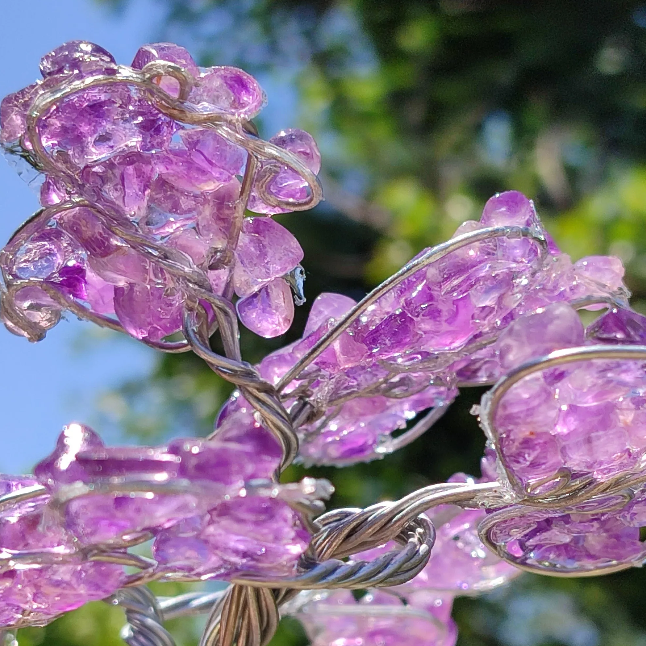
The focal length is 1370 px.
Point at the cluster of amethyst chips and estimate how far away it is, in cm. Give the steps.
Pixel: (151, 194)
Edges: (1, 136), (301, 252)
Apparent size = sqrt((301 - 1)^2 + (252 - 136)^2) = 322 px
True size: about 2.8 cm
Depth = focal length * true size / apparent size = 1370 * 2.8 / 322 = 11.9 cm
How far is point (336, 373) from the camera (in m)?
0.128
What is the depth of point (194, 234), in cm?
12.2
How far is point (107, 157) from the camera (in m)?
0.117
